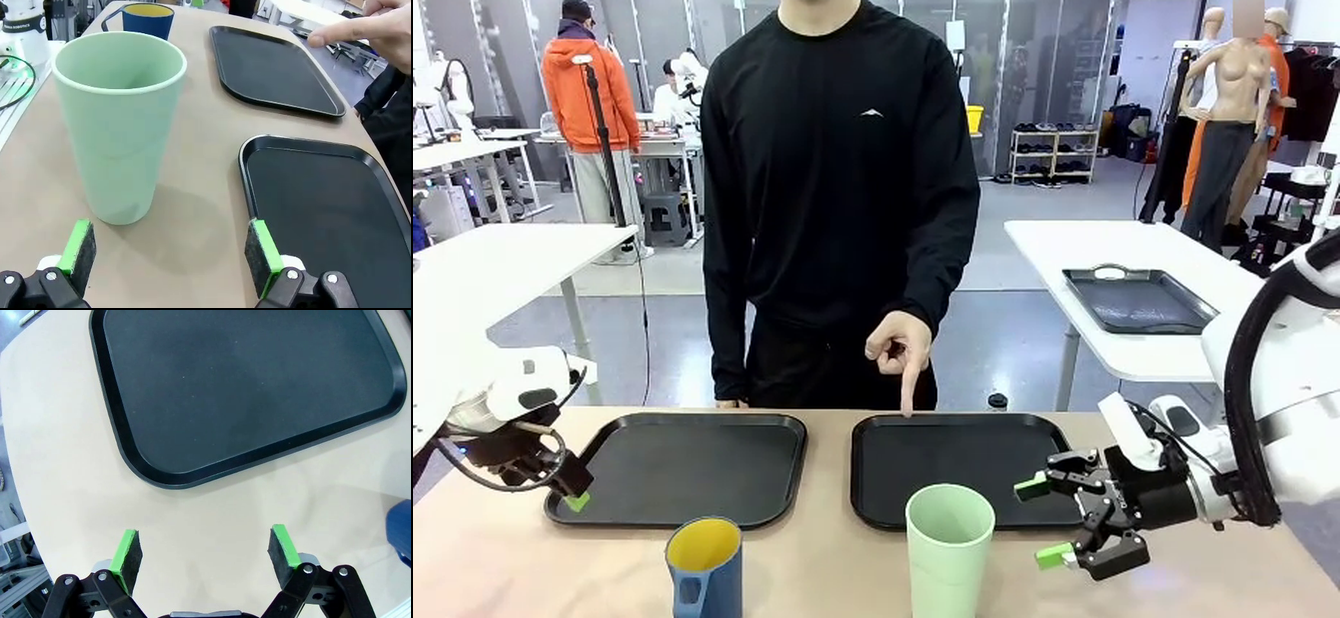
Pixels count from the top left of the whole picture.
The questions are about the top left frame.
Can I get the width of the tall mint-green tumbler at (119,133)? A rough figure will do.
7 cm
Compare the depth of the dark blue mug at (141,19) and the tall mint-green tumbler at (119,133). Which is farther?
the dark blue mug
